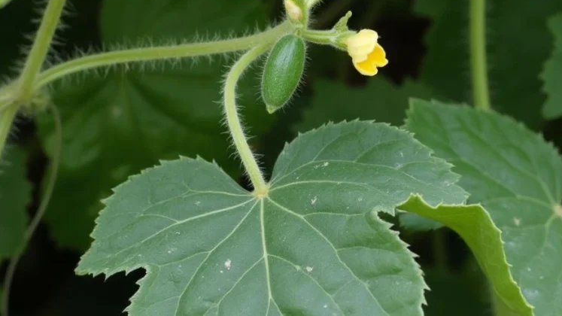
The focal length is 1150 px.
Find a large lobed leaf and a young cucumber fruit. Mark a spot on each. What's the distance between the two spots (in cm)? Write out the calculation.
Large lobed leaf: pixel (277, 229), depth ≈ 38.5 cm
Young cucumber fruit: pixel (282, 71), depth ≈ 37.9 cm
Offset in the image plane ≈ 5.3 cm
Depth offset = 38.5 - 37.9 = 0.6 cm
Straight-line distance = √(offset in the image plane² + depth offset²) = √(5.3² + 0.6²) = 5.3 cm
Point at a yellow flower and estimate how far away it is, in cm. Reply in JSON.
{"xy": [366, 52], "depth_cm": 37.1}
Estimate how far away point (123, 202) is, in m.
0.399
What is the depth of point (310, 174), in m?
0.401
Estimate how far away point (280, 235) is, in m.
0.383
